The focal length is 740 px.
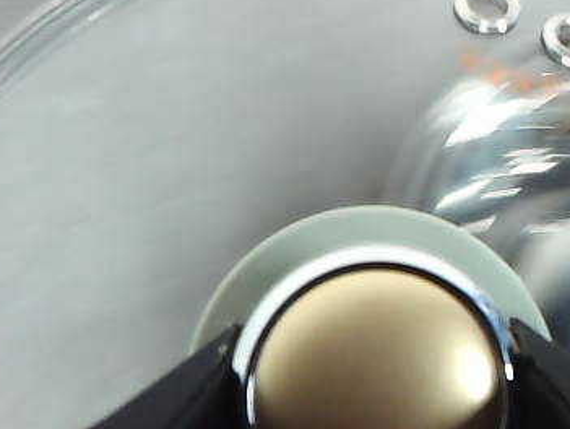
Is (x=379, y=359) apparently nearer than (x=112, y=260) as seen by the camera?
Yes

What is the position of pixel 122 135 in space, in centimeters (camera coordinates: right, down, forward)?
(-9.8, -4.8, 46.3)

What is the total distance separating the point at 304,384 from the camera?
0.11 m

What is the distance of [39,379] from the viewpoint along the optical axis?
47.8cm

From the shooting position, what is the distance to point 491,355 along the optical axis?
106 mm

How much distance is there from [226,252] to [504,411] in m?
0.39

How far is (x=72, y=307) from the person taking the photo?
48.8 centimetres

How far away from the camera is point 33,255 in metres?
0.49

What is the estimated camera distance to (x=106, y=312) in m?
0.49

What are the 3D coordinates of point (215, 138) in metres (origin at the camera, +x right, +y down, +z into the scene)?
(-0.043, -0.047, 0.467)

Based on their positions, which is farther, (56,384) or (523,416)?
(56,384)

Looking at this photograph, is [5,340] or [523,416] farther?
[5,340]

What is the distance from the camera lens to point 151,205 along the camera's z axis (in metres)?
0.49

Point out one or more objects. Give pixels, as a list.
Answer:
- glass lid [169, 132]

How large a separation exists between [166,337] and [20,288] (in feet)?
0.32

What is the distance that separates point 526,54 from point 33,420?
39.4cm

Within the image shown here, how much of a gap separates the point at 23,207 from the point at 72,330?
0.272 feet

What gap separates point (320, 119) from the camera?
45.8cm
